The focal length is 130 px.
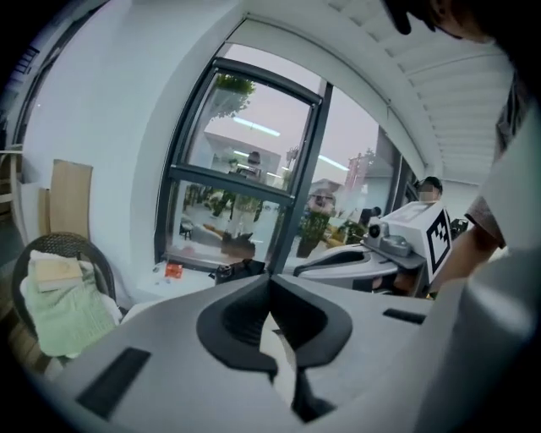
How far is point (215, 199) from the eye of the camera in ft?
2.905

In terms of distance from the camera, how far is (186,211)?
0.864 metres

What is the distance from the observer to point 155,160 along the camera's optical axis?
20.03 inches

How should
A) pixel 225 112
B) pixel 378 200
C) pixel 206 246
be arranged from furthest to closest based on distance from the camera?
pixel 378 200
pixel 206 246
pixel 225 112

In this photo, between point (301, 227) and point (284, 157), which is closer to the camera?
point (284, 157)

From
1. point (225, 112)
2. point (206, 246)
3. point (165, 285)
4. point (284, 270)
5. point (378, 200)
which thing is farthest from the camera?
point (378, 200)

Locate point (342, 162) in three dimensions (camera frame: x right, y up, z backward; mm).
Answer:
(653, 457, -1005)

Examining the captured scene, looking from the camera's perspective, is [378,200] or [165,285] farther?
[378,200]

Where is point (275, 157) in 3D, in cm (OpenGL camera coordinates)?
(4.5, 39.9, -86.1)

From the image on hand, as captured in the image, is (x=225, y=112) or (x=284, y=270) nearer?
(x=225, y=112)

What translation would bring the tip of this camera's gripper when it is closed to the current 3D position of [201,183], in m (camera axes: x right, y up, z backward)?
(-0.441, 0.244, -0.636)

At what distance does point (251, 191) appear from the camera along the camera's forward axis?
839 millimetres

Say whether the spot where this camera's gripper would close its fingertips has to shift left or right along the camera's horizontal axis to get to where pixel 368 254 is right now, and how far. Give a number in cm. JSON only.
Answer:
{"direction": "right", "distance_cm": 10.4}

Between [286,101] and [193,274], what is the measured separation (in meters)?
1.443

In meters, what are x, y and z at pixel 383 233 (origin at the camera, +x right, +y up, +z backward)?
(0.134, -0.024, -0.120)

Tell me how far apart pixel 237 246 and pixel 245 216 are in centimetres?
26.8

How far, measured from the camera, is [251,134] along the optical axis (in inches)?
30.94

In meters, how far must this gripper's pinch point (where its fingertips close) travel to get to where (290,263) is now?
1.105

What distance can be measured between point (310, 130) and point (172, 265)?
1.439 metres

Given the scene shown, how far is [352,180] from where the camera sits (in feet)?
3.571

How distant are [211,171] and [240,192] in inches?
9.01

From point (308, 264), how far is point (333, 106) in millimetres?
1311

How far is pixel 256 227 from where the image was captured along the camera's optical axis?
100.6cm

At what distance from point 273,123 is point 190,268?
48.20 inches

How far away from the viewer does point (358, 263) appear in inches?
4.29

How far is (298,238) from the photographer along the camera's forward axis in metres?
1.075

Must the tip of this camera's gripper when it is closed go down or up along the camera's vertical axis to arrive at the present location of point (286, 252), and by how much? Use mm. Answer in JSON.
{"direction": "down", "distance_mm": 254}
